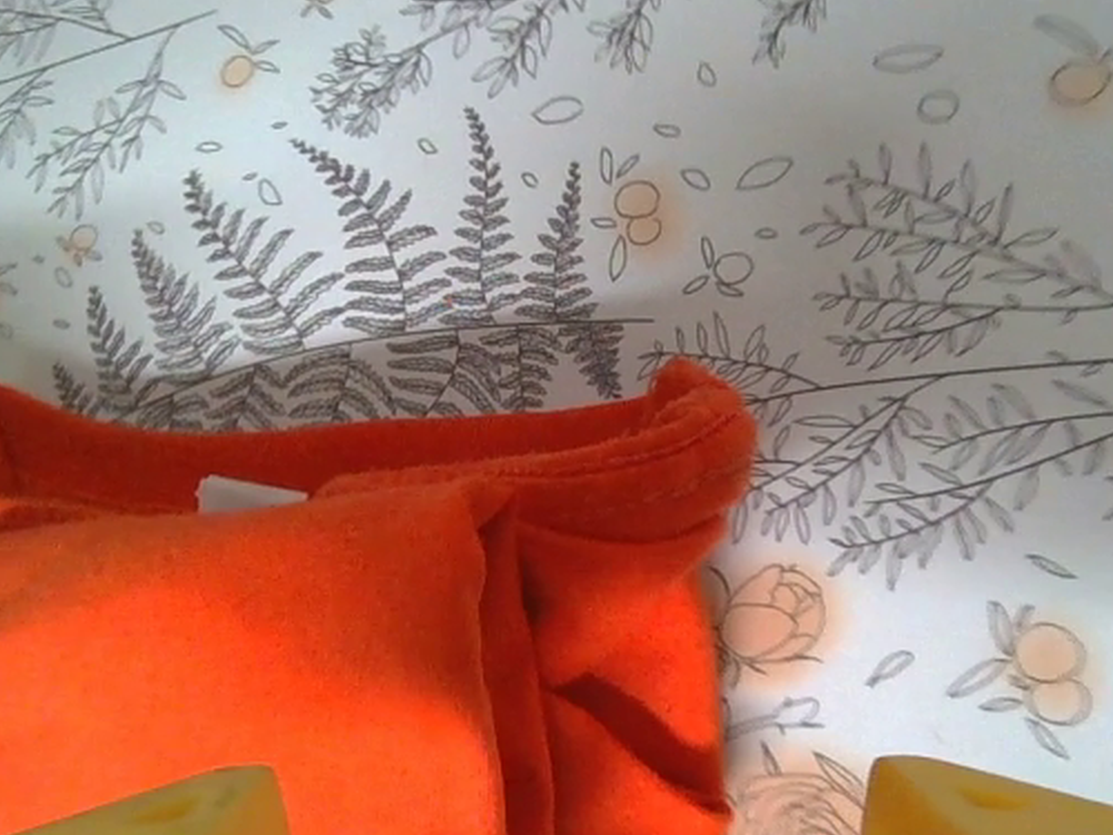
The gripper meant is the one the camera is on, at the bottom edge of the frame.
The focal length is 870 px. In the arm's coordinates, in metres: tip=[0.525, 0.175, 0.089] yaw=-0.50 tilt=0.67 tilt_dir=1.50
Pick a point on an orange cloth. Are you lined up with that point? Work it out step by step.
Orange cloth: at (457, 644)
Spot straight below the gripper: (677, 732)
Gap right in the image ≈ -0.023 m
Gap up in the image ≈ 0.016 m
Image right, in the arm's axes = (cos(yaw), sin(yaw)) = (cos(-0.50), sin(-0.50)) = (0.878, -0.479)
Image up, in the arm's axes = (-sin(yaw), cos(yaw)) = (0.479, 0.878)
Move = gap right · image right + gap up · image up = -0.023 · (0.878, -0.479) + 0.016 · (0.479, 0.878) = (-0.013, 0.025) m
New position = tip + move = (0.525, 0.175) + (-0.013, 0.025) = (0.512, 0.200) m
Distance to move = √((-0.013)² + 0.025²) = 0.028 m
Lined up (within 0.02 m)? 0.028 ≥ 0.02, so no
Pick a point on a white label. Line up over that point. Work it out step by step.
White label: at (219, 493)
Spot straight below the gripper: (677, 732)
Gap right in the image ≈ -0.091 m
Gap up in the image ≈ 0.046 m
Image right, in the arm's axes = (cos(yaw), sin(yaw)) = (cos(-0.50), sin(-0.50)) = (0.878, -0.479)
Image up, in the arm's axes = (-sin(yaw), cos(yaw)) = (0.479, 0.878)
Move = gap right · image right + gap up · image up = -0.091 · (0.878, -0.479) + 0.046 · (0.479, 0.878) = (-0.058, 0.084) m
New position = tip + move = (0.525, 0.175) + (-0.058, 0.084) = (0.467, 0.259) m
Distance to move = √((-0.058)² + 0.084²) = 0.102 m
Lined up already (within 0.02 m)? 0.102 ≥ 0.02, so no
